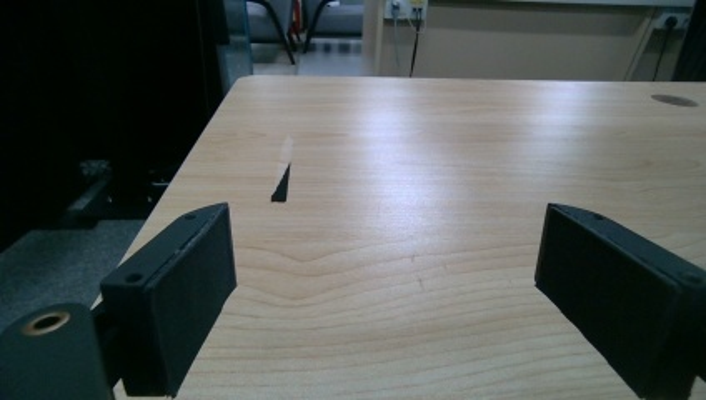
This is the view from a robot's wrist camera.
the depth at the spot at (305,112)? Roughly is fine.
37cm
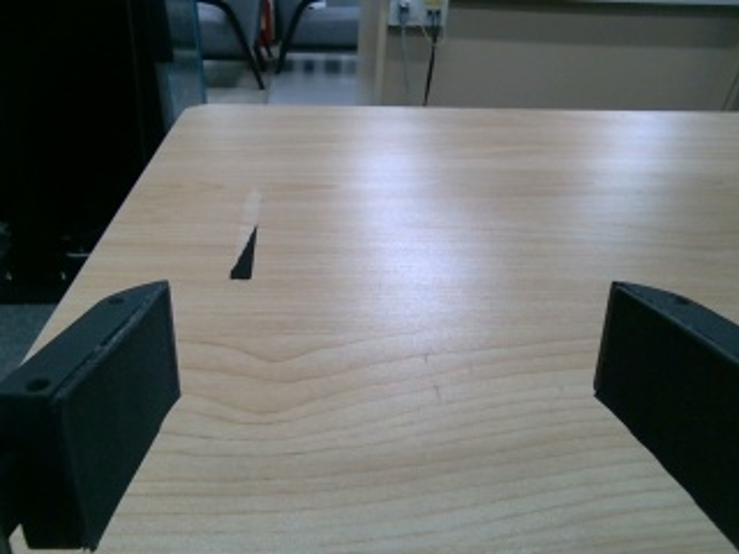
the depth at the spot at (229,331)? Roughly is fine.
20cm
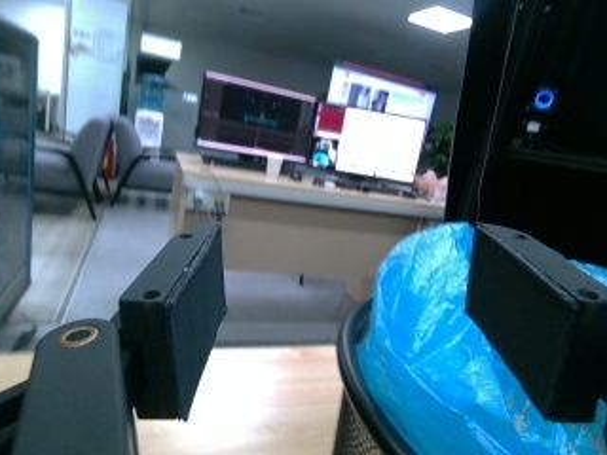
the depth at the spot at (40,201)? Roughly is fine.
317cm
